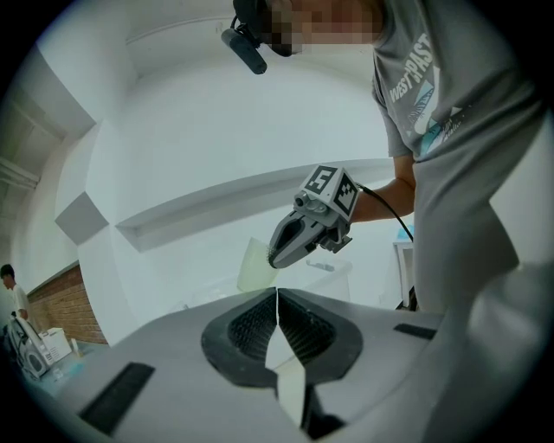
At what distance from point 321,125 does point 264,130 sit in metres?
0.372

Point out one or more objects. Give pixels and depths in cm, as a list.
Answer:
- cup [252,266]: 21.9 cm

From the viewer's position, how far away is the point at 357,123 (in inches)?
30.47

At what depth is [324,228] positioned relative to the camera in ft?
0.657

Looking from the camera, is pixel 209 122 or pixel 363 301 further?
pixel 363 301

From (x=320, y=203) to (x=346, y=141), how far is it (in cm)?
81.7

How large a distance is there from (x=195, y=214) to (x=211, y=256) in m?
0.245

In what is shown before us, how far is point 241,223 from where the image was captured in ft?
2.282

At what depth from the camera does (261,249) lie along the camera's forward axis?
0.216 metres

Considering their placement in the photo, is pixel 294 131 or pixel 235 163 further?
pixel 294 131

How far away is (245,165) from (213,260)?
1.656 feet

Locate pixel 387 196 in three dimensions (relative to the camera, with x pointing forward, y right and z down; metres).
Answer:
(0.239, 0.245, -0.055)

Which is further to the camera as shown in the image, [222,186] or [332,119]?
[332,119]

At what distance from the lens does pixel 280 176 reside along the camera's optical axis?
0.698 m

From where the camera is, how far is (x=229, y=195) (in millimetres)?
691

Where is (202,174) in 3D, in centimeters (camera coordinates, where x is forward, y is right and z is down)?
(51.0, -32.5, -20.6)

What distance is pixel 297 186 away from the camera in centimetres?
80.1

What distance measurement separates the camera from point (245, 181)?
599mm
